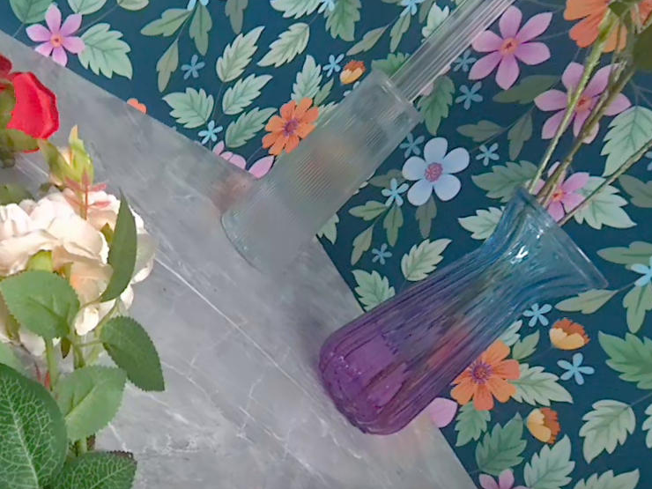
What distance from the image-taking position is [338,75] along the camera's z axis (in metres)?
0.884

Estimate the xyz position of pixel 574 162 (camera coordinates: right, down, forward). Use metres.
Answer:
(0.281, -0.082, 0.844)

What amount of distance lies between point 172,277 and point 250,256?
170mm

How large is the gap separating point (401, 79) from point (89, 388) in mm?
774

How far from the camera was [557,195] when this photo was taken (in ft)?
2.768

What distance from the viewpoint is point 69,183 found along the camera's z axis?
12.25 inches

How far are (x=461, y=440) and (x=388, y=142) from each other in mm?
405

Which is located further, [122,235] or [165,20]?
[165,20]

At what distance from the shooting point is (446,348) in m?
0.553

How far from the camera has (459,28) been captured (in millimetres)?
929

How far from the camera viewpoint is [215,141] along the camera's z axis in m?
0.828

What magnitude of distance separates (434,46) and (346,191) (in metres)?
0.384

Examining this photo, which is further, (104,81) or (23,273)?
(104,81)

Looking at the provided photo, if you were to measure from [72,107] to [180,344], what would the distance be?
254mm

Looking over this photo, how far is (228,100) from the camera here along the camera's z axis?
794mm

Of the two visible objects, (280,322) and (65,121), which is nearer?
(65,121)

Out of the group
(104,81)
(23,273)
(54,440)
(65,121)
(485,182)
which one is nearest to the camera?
(54,440)

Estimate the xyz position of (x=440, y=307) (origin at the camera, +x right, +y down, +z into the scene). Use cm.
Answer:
(9.2, 5.4, 55.5)

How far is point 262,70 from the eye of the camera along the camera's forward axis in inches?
31.39

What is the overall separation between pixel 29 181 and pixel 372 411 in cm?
35.4

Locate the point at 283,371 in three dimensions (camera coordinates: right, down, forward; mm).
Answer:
(-40, 105, 517)

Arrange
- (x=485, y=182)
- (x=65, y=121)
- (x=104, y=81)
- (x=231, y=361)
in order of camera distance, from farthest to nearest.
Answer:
(x=485, y=182), (x=104, y=81), (x=65, y=121), (x=231, y=361)

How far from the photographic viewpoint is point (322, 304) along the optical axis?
72.0 cm
